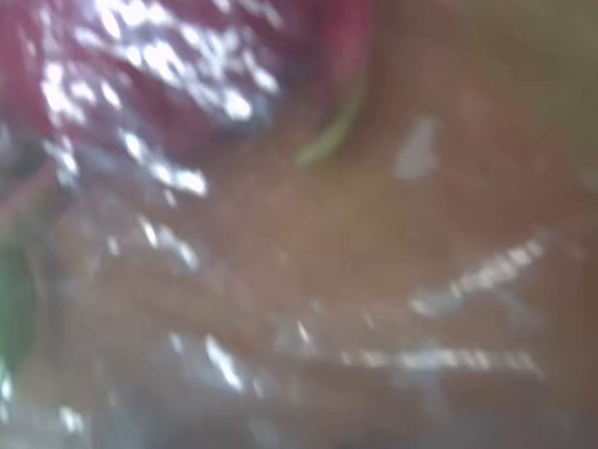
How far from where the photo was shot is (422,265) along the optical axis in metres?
0.122

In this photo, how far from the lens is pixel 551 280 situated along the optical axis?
118 mm

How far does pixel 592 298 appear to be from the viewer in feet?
0.379

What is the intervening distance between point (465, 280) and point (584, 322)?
0.022m

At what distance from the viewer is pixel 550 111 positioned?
13.5cm

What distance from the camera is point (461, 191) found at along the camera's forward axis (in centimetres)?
12.9

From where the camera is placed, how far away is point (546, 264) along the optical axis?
12.0 centimetres

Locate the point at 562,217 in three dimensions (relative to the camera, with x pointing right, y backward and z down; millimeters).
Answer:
(56, -123, -2)

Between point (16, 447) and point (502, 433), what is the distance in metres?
0.119

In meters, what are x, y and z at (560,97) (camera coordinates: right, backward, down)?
(0.062, -0.136, -0.030)

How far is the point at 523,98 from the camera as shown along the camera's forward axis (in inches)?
5.40

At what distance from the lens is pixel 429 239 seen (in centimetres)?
12.5

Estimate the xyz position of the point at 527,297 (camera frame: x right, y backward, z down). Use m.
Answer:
(0.047, -0.117, 0.015)

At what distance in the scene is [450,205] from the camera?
0.128 metres
